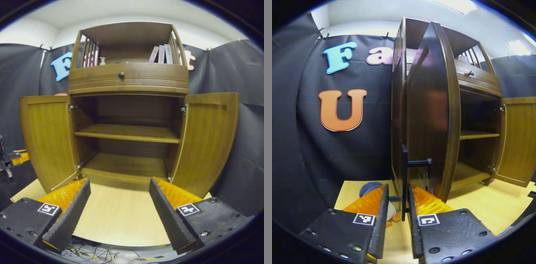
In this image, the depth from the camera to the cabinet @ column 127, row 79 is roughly 45.1 cm.
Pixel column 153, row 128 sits 73.7 cm from the camera.
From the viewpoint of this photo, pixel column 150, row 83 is 44.3 cm away.
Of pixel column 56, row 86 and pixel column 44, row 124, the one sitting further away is pixel column 56, row 86.
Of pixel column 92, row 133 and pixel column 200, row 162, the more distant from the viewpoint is pixel column 92, row 133.
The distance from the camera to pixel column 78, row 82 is 47.2 cm.
